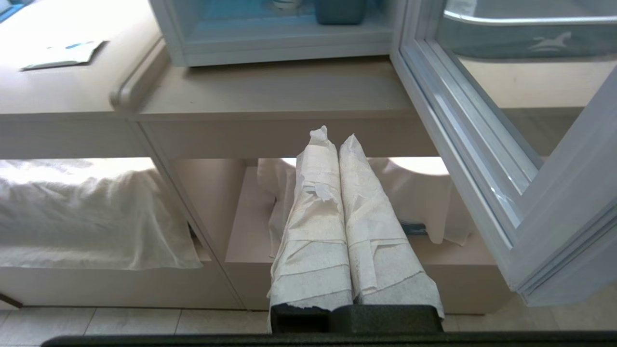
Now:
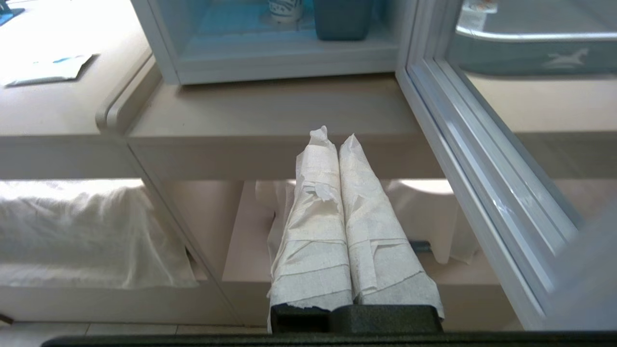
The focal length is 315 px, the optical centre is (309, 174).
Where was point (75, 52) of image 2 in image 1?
[85, 38]
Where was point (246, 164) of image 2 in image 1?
[249, 140]
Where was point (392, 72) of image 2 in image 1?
[387, 55]
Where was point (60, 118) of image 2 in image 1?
[75, 98]
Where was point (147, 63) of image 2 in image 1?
[156, 46]
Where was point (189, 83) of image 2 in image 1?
[196, 65]
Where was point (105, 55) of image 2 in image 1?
[115, 40]
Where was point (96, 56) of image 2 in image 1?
[107, 42]
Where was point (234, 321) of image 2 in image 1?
[236, 305]
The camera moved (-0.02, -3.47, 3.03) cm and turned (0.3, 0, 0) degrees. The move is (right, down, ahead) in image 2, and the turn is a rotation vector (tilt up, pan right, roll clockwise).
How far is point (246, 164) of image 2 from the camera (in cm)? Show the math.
Match in image 1: (249, 140)
Lens distortion: small
Without the rotation = (249, 140) rotated by (-0.3, 0, 0) degrees = (249, 142)
Shift in y = 142 - 164 = -22 px
Pixels from centre = 142 - 174 = -32 px
Depth = (focal length · move down - pixels from centre · move ahead) / shift = (315 · (-3.47) - (-32) · 3.03) / (-22) = (-1093.05 - (-96.96)) / (-22) = -996.09 / (-22) = 45.3 cm
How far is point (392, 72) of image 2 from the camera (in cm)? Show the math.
Match in image 1: (387, 55)
Lens distortion: small
Without the rotation = (387, 55) rotated by (-0.3, 0, 0) degrees = (387, 57)
Shift in y = 57 - 72 = -15 px
Pixels from centre = 57 - 174 = -117 px
Depth = (focal length · move down - pixels from centre · move ahead) / shift = (315 · (-3.47) - (-117) · 3.03) / (-15) = (-1093.05 - (-354.51)) / (-15) = -738.54 / (-15) = 49.2 cm
